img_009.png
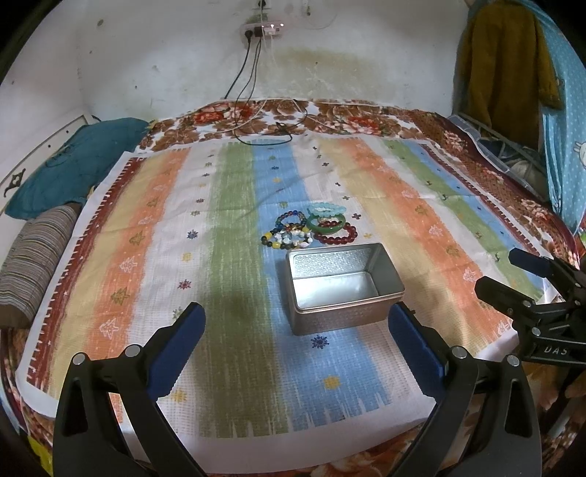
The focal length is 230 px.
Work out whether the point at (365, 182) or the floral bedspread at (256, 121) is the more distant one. My answer is the floral bedspread at (256, 121).
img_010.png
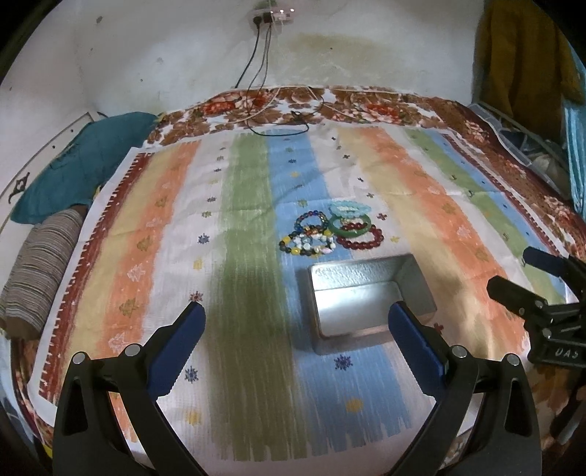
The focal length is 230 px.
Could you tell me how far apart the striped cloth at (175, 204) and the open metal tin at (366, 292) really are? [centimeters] 35.1 cm
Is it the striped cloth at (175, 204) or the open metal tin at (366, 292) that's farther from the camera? The striped cloth is the more distant one.
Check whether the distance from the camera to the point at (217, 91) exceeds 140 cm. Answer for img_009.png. Nope
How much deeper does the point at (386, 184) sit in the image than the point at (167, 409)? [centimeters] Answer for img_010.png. Looks like 27.5 cm.
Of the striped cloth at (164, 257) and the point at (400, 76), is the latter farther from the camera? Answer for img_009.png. Yep
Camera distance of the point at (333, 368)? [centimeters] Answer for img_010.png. Looks like 23.0 cm.
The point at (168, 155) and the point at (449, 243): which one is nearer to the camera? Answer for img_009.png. The point at (449, 243) is in front.
